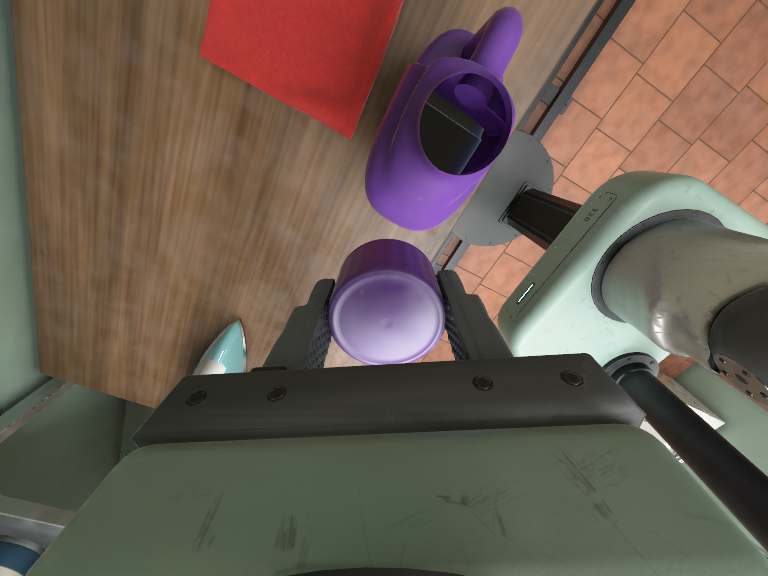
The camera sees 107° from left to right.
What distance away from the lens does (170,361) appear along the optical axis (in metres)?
0.579

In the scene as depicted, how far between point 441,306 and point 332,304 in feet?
0.163

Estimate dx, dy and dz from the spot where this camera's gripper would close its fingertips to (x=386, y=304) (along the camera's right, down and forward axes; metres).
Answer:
(-0.001, 0.007, -0.034)

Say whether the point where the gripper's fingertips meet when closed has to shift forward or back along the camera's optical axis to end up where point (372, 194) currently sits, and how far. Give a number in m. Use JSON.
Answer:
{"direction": "forward", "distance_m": 0.065}

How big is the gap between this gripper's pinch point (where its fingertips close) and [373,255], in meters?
0.033

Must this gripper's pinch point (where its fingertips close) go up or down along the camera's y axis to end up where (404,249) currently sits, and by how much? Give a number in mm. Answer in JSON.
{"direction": "up", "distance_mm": 21}

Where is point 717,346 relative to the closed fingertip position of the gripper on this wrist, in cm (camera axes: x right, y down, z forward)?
(30.9, 5.4, 10.1)

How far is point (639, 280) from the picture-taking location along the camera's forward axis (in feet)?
1.078

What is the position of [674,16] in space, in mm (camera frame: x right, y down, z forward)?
(1019, -952, 998)

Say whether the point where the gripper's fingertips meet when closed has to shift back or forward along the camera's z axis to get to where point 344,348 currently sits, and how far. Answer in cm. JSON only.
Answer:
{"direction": "back", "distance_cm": 2.2}

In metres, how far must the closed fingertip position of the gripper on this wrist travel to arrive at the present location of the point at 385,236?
0.300

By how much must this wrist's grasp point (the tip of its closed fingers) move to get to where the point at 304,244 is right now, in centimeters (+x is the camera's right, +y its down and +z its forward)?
(-13.0, -7.1, 29.6)

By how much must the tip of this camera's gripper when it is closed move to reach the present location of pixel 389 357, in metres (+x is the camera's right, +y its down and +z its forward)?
(0.001, 0.034, -0.020)

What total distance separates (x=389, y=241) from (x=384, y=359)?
6.2 centimetres

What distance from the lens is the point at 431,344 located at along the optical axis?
140mm

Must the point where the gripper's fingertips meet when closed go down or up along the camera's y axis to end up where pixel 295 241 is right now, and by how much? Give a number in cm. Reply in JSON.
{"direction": "up", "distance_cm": 7.6}

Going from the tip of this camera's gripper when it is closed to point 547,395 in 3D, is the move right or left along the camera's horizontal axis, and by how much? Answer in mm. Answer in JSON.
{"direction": "right", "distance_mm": 35}

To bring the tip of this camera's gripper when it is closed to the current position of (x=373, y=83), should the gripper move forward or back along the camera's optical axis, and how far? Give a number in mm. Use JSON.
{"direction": "forward", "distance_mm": 195}

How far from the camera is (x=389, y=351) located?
0.142m

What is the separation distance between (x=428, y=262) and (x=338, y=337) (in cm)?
6.2
